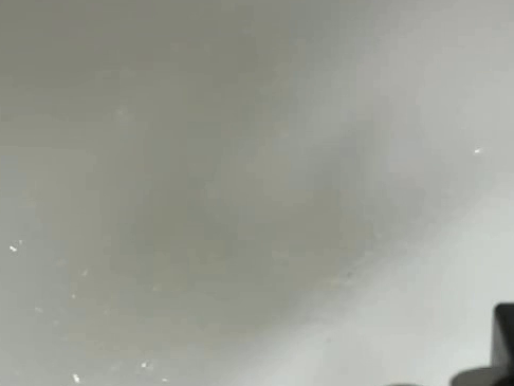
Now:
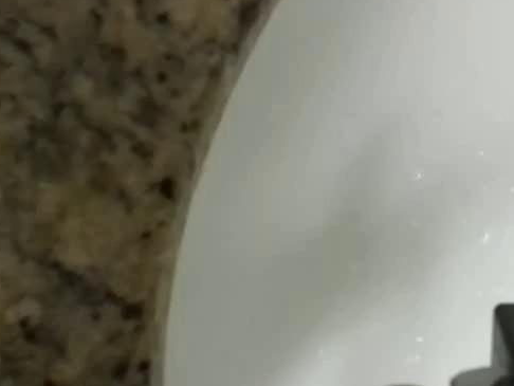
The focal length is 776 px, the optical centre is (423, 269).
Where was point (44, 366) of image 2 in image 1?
out of view
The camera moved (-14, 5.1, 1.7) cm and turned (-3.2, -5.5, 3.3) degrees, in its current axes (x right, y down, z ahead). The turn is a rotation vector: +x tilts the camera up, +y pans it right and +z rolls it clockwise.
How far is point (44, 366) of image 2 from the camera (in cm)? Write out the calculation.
Same point in image 1: out of view, so can't triangulate
Estimated depth ≈ 19.3 cm
